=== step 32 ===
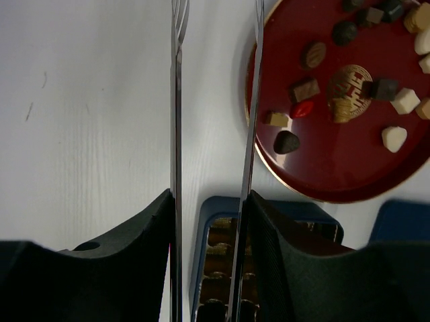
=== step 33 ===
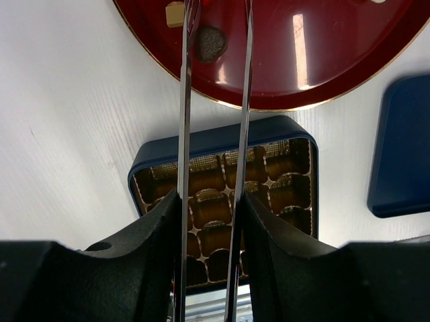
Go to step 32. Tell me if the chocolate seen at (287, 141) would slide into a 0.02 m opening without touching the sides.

nope

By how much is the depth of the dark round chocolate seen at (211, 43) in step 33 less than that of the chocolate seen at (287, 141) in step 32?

0.105 m

